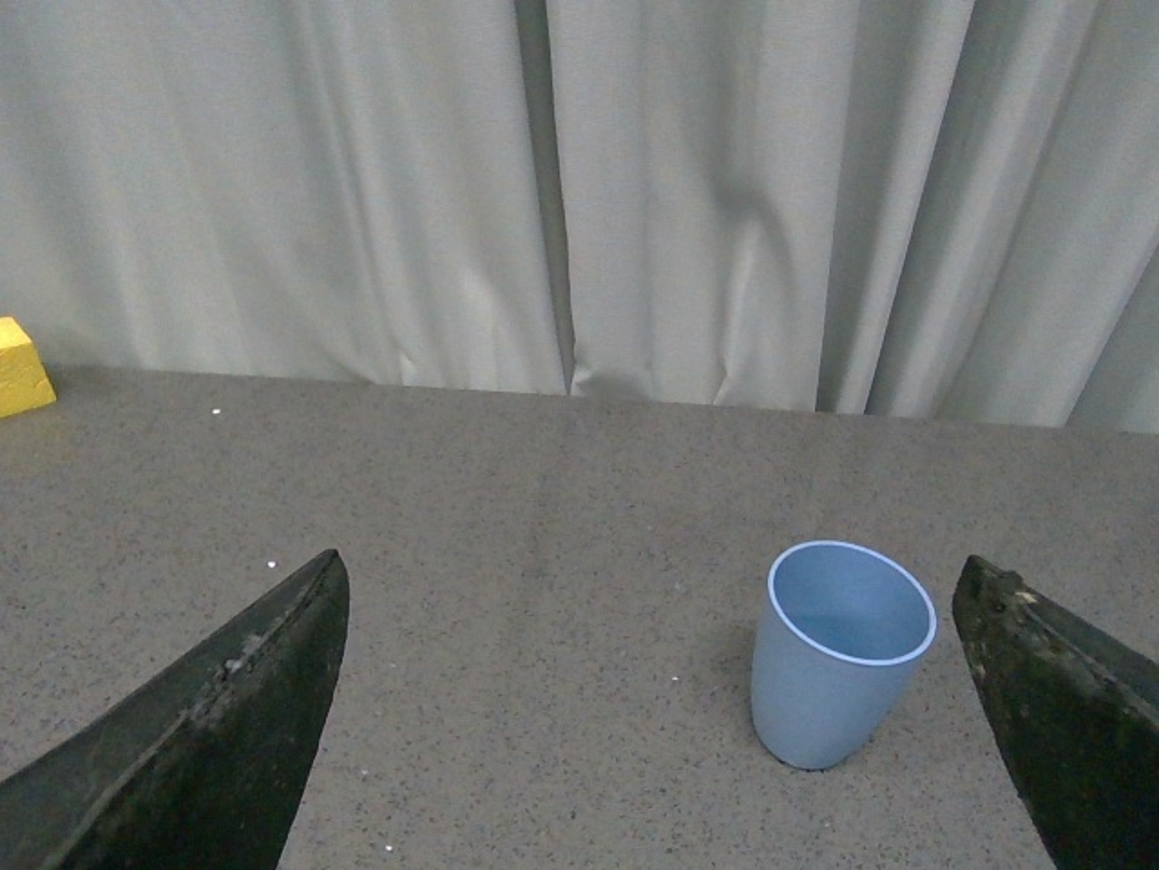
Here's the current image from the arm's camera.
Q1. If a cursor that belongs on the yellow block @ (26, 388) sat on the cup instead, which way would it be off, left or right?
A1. Right

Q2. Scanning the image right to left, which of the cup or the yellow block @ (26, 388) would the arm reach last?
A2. The yellow block

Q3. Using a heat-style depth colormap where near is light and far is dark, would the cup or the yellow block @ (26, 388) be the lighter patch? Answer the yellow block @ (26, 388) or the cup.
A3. The cup

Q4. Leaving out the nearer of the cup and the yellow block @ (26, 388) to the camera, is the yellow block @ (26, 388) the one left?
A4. Yes

